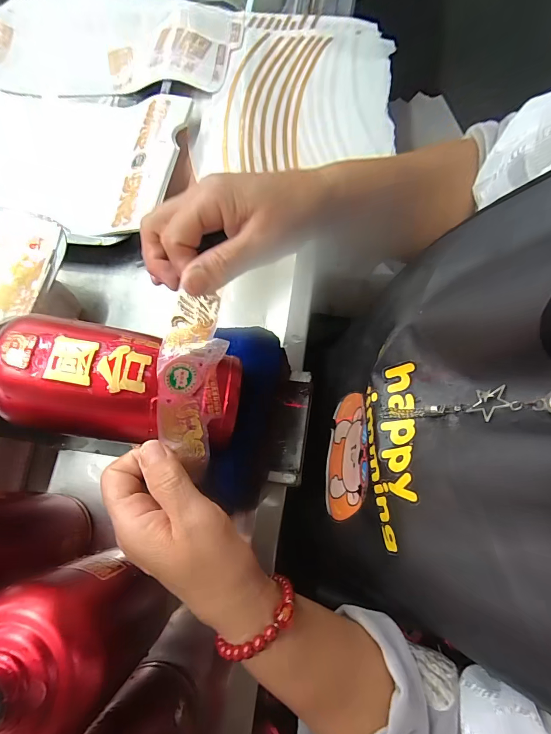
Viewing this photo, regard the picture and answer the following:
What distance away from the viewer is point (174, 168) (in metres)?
0.414

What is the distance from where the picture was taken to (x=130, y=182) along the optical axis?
1.334 feet

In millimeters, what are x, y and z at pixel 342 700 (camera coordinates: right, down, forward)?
(39, 199, 178)

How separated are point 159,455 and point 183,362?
0.196 feet

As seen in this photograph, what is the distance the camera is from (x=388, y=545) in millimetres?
221

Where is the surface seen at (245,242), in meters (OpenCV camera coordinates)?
(-0.020, -0.072, 0.224)

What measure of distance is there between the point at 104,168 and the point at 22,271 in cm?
21.0

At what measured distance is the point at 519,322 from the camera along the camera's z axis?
0.166 meters

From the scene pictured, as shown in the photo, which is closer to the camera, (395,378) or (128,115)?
(395,378)

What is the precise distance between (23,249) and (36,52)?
0.345 meters

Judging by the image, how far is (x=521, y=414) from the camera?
0.179 meters

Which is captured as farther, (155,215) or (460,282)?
(155,215)

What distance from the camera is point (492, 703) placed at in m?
0.187

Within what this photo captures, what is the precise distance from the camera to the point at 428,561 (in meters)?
0.191

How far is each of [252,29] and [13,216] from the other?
1.281 feet

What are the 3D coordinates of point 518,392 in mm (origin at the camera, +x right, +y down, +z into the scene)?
(124, 16, 186)

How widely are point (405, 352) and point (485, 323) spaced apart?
6.0cm

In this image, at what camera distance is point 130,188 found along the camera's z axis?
1.322 feet

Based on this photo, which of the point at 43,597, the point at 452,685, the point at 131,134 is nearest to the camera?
the point at 43,597

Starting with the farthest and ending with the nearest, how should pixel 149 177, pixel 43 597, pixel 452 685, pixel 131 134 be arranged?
pixel 131 134, pixel 149 177, pixel 452 685, pixel 43 597

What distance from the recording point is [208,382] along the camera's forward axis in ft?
0.758

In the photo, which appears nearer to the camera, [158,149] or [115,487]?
[115,487]

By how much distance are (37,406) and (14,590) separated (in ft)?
0.374
